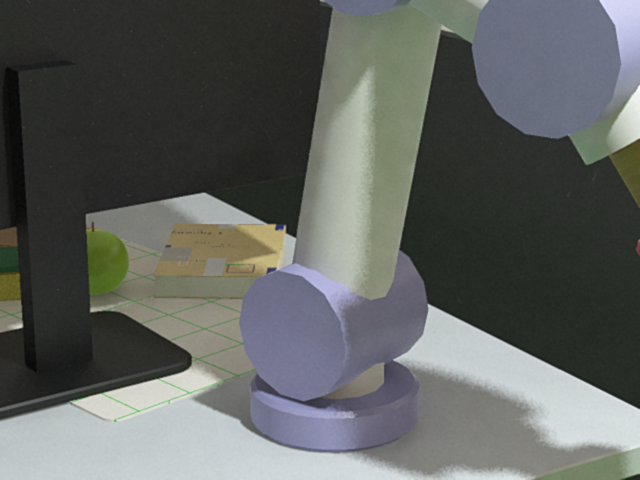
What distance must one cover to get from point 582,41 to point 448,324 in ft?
1.90

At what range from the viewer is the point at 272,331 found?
120.7 centimetres

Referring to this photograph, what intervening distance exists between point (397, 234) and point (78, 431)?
312mm

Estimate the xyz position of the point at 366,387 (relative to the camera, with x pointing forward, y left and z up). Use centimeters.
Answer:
(122.5, -3.8, -12.0)

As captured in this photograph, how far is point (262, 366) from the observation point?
122.3 cm

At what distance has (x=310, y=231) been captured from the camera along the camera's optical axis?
3.879ft

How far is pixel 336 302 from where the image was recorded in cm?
116.8

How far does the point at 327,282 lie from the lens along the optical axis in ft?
3.87

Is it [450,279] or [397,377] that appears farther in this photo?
[450,279]

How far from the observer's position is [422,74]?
1.13 m

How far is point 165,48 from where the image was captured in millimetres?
1356

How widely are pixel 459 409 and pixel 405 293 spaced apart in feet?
0.41

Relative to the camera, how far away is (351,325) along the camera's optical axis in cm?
117.1

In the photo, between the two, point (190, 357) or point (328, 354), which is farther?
point (190, 357)

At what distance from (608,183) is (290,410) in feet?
1.59

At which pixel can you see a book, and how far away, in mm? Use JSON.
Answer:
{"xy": [218, 259], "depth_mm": 1591}

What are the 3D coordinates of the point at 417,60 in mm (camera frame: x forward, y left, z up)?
(1117, -72, 133)

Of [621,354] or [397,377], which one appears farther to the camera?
[621,354]
